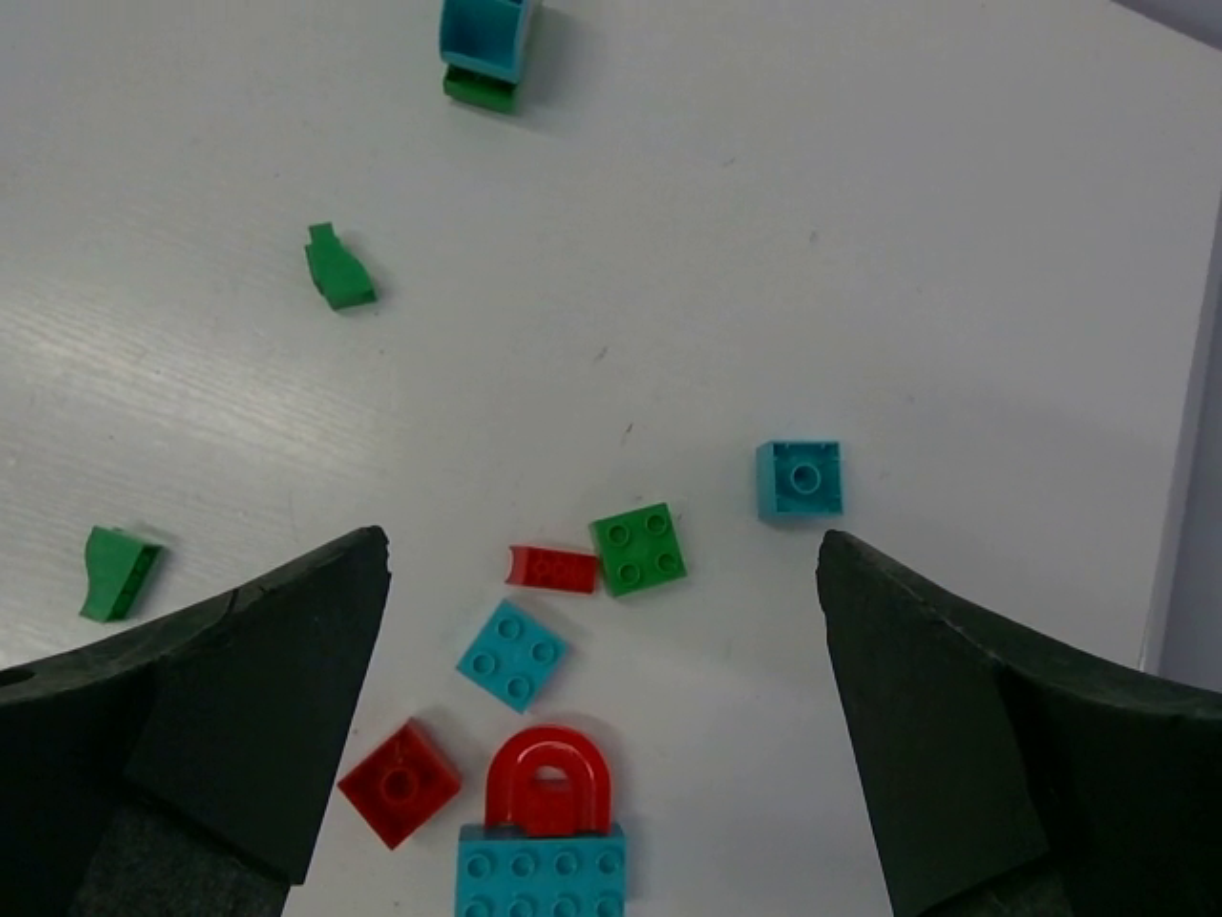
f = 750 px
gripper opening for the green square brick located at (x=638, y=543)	3.1 cm
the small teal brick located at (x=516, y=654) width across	3.2 cm
